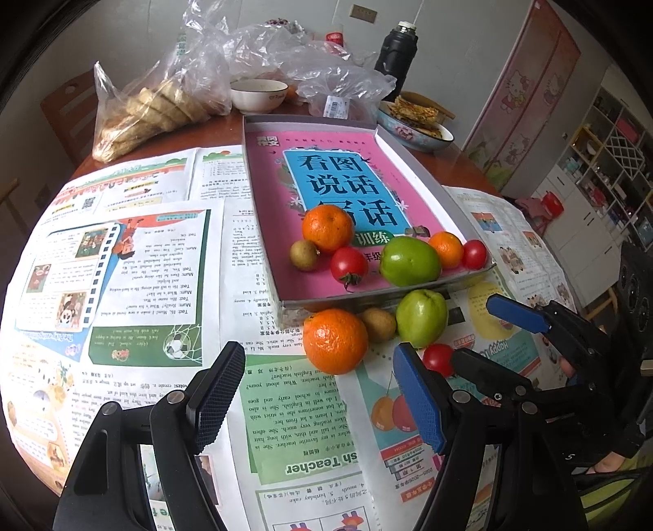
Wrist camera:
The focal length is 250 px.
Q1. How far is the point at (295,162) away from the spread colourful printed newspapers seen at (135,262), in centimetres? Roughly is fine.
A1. Somewhere around 22 centimeters.

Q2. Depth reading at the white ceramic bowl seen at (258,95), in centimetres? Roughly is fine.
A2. The depth is 33 centimeters.

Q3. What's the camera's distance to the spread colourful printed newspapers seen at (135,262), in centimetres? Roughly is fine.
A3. About 18 centimeters.

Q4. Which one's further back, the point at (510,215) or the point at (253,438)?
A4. That would be the point at (510,215).

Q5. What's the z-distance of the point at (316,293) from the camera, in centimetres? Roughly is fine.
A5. I'd estimate 19 centimeters.

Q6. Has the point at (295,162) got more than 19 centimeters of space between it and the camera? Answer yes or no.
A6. Yes.

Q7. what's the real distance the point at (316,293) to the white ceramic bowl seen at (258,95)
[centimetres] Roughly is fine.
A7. Around 36 centimeters, point to point.

